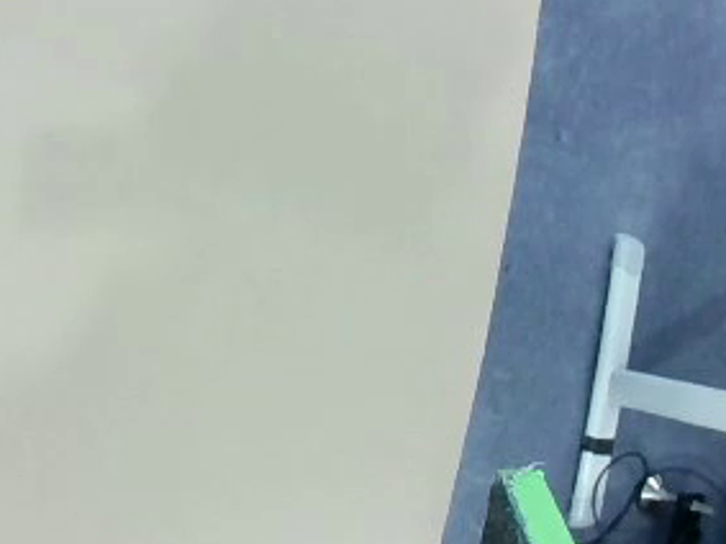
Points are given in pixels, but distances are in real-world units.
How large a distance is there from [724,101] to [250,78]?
4.732 ft

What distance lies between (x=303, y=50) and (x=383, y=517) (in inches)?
7.30

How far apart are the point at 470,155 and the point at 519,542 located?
0.264 metres

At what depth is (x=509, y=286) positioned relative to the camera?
1381 millimetres

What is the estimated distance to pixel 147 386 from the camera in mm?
318

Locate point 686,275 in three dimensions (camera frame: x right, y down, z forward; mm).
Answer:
(562, 9, 1547)

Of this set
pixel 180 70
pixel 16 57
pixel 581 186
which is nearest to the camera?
pixel 16 57

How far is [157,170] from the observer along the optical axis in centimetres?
31.5

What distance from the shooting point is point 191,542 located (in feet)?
1.078

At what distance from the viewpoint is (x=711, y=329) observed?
62.44 inches

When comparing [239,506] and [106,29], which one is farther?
[239,506]

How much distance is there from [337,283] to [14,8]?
154mm

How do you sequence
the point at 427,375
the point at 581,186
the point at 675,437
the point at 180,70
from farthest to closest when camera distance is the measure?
the point at 675,437 > the point at 581,186 > the point at 427,375 > the point at 180,70

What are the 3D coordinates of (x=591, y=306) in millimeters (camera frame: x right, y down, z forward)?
(365, 56, 1454)

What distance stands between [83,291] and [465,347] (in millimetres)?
156

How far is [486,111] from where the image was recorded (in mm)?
377

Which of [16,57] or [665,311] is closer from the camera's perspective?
[16,57]

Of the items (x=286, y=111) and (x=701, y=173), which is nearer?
(x=286, y=111)

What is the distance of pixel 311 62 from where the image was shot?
1.115 ft

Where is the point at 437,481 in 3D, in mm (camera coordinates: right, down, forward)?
(32, 86, 375)

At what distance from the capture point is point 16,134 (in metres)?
0.292

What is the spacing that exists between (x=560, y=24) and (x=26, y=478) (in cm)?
126.0

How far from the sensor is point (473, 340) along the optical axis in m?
0.378
